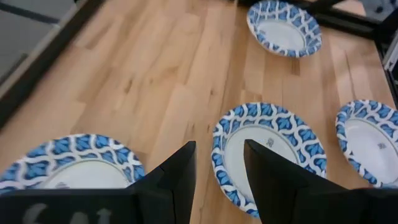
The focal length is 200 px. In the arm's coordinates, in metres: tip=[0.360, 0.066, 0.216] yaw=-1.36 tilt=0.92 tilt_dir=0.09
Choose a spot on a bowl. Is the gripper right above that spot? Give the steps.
Bowl: at (285, 147)
Spot straight below the gripper: (184, 206)
Offset right in the picture: about 0.171 m
Offset up in the picture: about 0.095 m
Picture right, in the arm's axes = (cos(yaw), sin(yaw)) = (cos(-1.36), sin(-1.36)) = (0.209, -0.978)
Picture up, in the arm's axes = (-sin(yaw), cos(yaw)) = (0.978, 0.209)
Move = offset right * picture right + offset up * picture up = 0.171 * (0.209, -0.978) + 0.095 * (0.978, 0.209) = (0.129, -0.147) m
Target = tip + move = (0.360, 0.066) + (0.129, -0.147) = (0.489, -0.081) m
Length of the move = sqrt(0.129^2 + (-0.147)^2) = 0.196 m
Lined up (within 0.02 m)? 0.196 >= 0.02, so no
